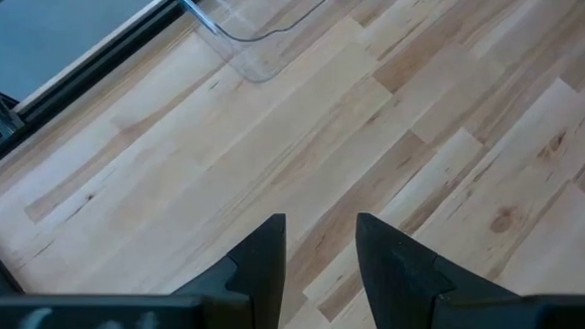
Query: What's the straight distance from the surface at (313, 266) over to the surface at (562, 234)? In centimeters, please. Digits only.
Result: 29.4
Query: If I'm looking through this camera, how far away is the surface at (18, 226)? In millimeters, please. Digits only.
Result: 375
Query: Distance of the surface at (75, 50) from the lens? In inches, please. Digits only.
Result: 54.4
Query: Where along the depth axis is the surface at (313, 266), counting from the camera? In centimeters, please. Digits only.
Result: 36.5
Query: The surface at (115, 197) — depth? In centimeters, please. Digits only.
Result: 38.3
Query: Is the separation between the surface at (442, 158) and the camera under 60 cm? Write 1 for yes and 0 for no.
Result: 1
